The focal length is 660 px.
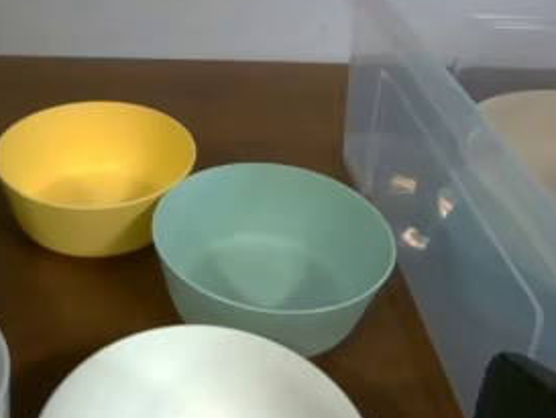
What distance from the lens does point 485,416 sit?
104 millimetres

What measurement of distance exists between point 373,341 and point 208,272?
0.10 m

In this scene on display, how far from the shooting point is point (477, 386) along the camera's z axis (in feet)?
1.00

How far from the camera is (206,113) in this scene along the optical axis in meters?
0.53

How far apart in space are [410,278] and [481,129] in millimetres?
120

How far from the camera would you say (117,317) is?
34.0cm

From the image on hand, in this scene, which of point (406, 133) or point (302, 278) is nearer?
point (406, 133)

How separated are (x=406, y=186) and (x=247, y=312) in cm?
12.2

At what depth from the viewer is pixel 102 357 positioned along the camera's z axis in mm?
252

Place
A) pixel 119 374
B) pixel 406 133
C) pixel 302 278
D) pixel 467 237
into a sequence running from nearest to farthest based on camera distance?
pixel 119 374 < pixel 467 237 < pixel 406 133 < pixel 302 278

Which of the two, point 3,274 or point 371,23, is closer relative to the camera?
point 3,274

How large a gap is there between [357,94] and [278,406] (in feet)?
0.75

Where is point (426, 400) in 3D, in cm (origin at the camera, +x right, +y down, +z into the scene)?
(6.6, 8.8, 32.6)

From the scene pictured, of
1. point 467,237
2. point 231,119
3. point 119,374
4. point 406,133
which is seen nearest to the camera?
point 119,374

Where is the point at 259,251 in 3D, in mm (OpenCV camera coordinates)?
(-12, 25, 392)

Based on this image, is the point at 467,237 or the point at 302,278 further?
the point at 302,278

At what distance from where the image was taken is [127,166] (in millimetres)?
434

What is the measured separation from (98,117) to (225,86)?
172 mm

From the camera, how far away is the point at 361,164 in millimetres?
447

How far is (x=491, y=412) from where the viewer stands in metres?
0.10

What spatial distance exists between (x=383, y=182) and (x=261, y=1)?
0.864ft

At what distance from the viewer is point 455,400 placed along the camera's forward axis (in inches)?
12.93

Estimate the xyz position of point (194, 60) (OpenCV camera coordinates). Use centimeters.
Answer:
(-7.9, -14.0, 61.3)
